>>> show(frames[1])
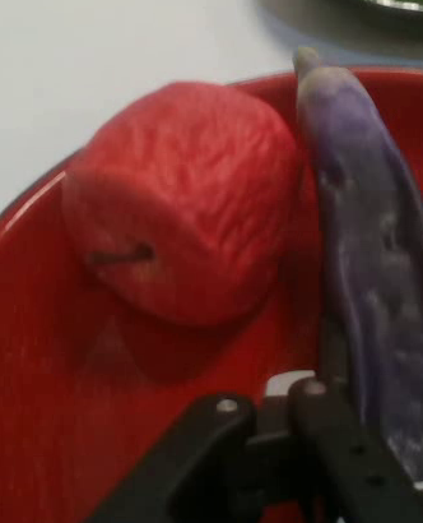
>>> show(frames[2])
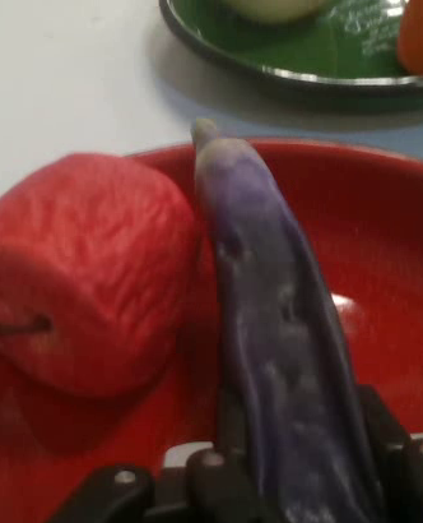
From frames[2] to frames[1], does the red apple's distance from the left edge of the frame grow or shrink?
grow
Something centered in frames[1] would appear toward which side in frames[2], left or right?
left
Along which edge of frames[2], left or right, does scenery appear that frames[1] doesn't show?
right
